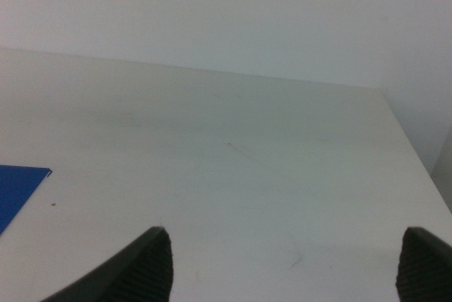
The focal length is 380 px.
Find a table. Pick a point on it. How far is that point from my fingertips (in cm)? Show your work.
Where the fingertips would meet: at (285, 255), depth ≈ 11.9 cm
Table: at (252, 169), depth ≈ 40.2 cm
Ahead = object depth - fingertip depth = 40.2 - 11.9 = 28.3 cm
Right of the fingertips ≈ -1.8 cm
Down from the fingertips ≈ -1.5 cm
Straight-line distance = √(ahead² + right² + down²) = √(28.3² + (-1.8)² + (-1.5)²) = 28.4 cm
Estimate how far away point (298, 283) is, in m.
0.281
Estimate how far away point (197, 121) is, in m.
0.480
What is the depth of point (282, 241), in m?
0.317
